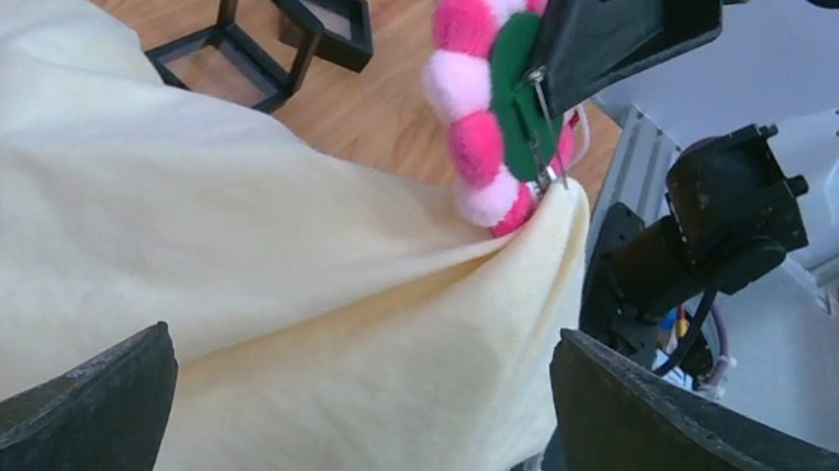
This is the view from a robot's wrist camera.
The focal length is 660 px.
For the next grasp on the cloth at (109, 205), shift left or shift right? left
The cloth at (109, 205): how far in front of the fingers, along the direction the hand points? roughly 5.7 centimeters
